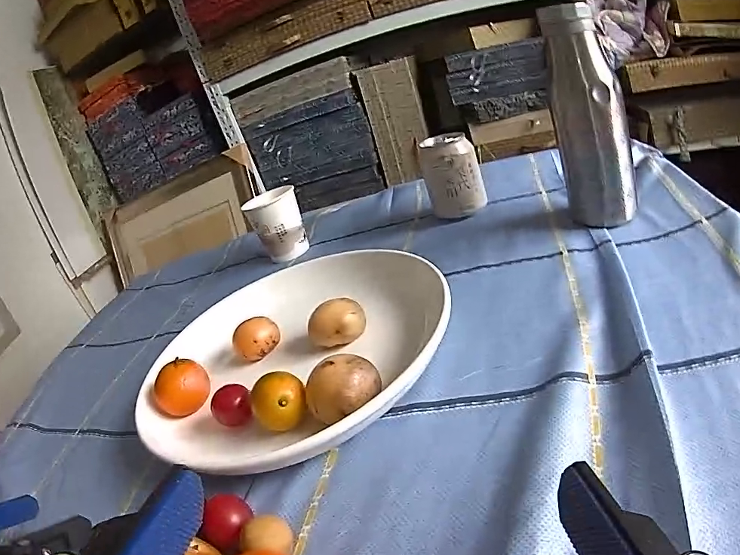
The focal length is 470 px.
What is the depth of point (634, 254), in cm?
34.3
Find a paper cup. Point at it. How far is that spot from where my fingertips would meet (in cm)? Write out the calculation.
Where the fingertips would meet: pixel (386, 468), depth ~ 12.9 cm
Paper cup: pixel (272, 212), depth ~ 54.6 cm
Forward = object depth - fingertip depth = 54.6 - 12.9 = 41.7 cm
Right of the fingertips ~ -13.6 cm
Down from the fingertips ~ -19.3 cm
Total distance = sqrt(forward**2 + right**2 + down**2) = sqrt(41.7**2 + (-13.6)**2 + (-19.3)**2) = 47.9 cm
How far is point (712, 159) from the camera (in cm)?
106.2
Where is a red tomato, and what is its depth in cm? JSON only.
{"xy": [230, 403], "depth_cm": 30.0}
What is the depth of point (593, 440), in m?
0.217
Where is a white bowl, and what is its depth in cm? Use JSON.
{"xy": [402, 293], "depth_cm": 37.7}
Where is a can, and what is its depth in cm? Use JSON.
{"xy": [448, 160], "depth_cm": 47.3}
